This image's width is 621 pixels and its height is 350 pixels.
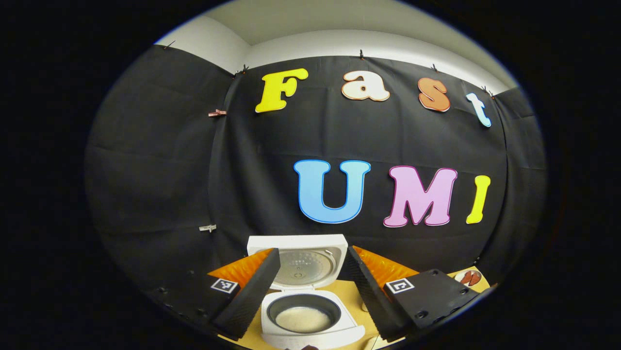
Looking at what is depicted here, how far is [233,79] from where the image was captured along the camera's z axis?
31.02 inches

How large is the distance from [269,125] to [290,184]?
0.358 meters

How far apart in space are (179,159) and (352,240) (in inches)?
36.33

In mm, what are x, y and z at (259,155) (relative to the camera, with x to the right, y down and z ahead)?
(-259, -123, 738)

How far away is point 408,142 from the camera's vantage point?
559mm

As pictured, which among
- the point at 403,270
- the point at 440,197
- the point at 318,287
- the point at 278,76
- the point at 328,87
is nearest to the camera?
the point at 403,270

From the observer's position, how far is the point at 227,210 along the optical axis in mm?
741

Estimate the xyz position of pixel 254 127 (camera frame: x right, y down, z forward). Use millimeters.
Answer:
(-299, -305, 749)

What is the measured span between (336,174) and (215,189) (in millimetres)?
641

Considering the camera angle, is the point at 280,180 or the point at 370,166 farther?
the point at 280,180

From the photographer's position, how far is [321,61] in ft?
2.183

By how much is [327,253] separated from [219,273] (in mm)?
284

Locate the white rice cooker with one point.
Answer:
(310, 335)

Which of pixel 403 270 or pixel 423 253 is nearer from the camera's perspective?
pixel 403 270

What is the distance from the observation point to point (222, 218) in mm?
736

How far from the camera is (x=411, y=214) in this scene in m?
0.553

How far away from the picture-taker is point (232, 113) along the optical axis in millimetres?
761

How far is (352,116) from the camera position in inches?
24.75
